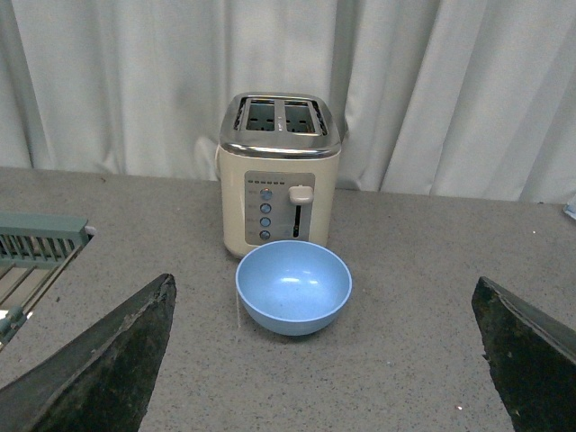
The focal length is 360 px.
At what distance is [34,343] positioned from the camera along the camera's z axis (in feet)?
1.292

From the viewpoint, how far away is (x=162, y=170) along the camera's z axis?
73.4cm

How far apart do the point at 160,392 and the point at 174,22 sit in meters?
0.539

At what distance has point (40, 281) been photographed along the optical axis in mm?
571

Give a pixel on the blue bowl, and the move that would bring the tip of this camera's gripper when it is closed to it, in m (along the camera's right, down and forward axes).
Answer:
(294, 286), offset (0.001, 0.065, 0.375)

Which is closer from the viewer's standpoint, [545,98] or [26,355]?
[26,355]

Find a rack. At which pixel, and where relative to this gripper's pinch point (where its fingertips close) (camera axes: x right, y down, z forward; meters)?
[36, 247], offset (-0.437, 0.024, 0.505)

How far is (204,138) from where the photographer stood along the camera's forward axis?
700 millimetres

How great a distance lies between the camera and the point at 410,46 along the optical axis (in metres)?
0.589

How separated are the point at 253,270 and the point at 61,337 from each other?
229 millimetres

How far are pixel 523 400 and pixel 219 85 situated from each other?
2.169ft

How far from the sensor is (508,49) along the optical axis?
0.569 meters

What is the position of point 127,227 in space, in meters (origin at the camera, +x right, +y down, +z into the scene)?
(-0.262, 0.010, 0.586)

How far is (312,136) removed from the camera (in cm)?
44.9

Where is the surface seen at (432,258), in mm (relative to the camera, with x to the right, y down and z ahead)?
(226, 59, 560)

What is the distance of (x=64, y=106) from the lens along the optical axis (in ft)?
2.145

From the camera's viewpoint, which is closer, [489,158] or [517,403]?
[517,403]

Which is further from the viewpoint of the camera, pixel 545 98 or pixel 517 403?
pixel 545 98

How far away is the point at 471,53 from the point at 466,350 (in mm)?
454
